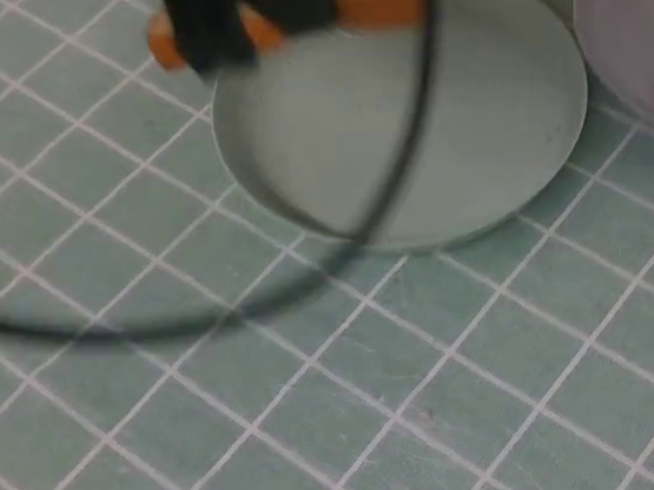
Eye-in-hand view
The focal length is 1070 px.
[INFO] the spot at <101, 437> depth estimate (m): 0.48
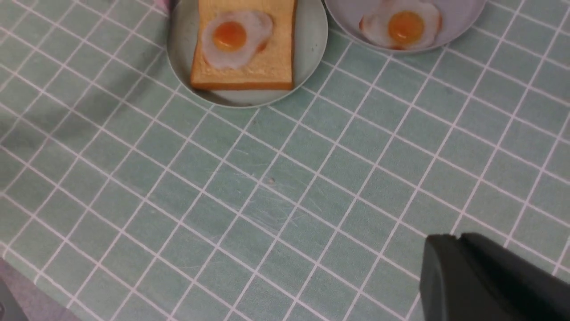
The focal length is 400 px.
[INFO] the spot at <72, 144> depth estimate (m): 0.47
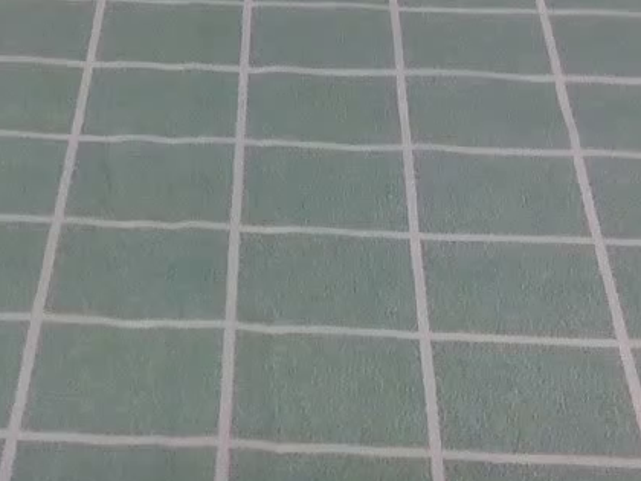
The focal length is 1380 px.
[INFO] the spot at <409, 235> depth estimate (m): 0.38
